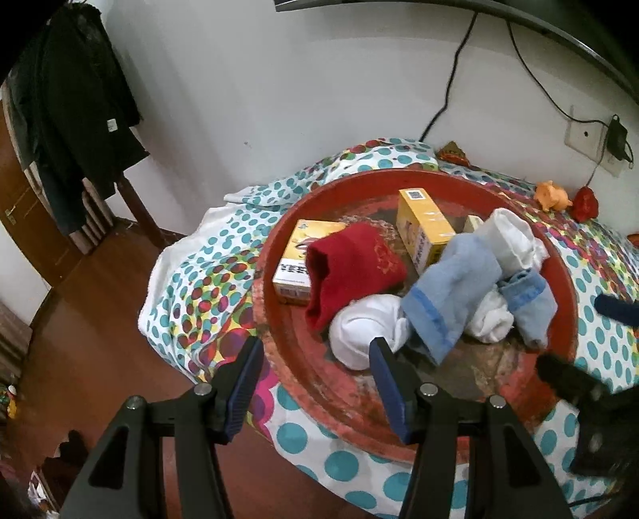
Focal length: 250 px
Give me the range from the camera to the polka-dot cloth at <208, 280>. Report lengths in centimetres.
40.1 centimetres
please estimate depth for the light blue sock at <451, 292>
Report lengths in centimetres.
14.5 centimetres
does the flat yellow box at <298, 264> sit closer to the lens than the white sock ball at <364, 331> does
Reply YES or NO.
NO
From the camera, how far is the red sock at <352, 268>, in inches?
6.5 inches
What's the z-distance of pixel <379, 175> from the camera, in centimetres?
29.6 centimetres
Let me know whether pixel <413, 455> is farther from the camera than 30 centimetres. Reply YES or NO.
NO
